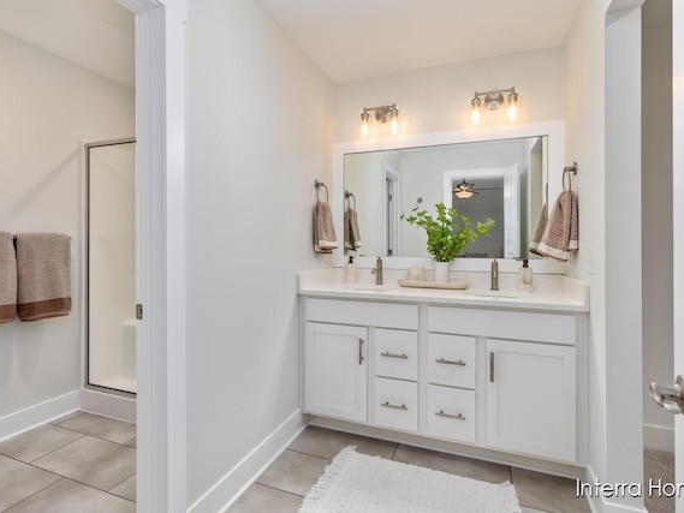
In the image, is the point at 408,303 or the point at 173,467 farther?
the point at 408,303

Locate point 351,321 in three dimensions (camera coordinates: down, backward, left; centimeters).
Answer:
(40, -227, -6)

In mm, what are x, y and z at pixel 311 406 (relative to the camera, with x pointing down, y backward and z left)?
(947, -2352, 188)

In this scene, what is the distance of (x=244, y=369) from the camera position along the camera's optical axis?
6.14ft

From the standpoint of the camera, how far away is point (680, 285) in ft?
2.16

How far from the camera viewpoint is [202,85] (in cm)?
160

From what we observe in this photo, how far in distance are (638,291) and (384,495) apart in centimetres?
144

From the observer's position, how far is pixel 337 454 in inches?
83.7

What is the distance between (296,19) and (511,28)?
1.25m

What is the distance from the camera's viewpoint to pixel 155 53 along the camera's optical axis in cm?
139

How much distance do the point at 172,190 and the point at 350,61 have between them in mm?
1726

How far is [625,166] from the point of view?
1477 mm

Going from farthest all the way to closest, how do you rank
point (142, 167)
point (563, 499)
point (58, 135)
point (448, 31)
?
point (58, 135)
point (448, 31)
point (563, 499)
point (142, 167)

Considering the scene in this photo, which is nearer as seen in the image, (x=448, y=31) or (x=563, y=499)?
(x=563, y=499)

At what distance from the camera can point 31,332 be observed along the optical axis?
98.7 inches

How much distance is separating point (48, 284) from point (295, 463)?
1991 millimetres

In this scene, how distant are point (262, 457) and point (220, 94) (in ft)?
6.00

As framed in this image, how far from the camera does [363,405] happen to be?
2218 millimetres

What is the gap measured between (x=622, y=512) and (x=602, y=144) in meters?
1.51

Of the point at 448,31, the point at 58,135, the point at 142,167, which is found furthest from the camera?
the point at 58,135

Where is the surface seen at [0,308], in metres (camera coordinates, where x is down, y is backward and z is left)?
(0.31, -2.26, 2.03)

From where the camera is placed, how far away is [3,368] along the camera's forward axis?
2.35m

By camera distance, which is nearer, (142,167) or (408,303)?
(142,167)
